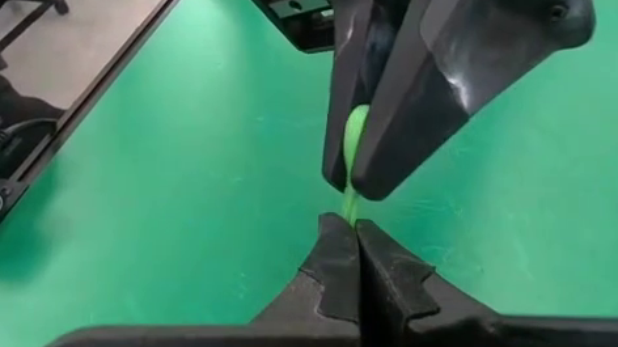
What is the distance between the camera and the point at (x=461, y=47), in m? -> 0.107 metres
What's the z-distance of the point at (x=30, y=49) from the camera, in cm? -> 138.2 centimetres
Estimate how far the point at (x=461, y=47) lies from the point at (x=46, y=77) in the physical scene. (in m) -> 1.474 metres
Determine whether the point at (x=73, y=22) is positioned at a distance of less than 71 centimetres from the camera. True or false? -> false
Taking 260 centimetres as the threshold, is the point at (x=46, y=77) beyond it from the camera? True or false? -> false
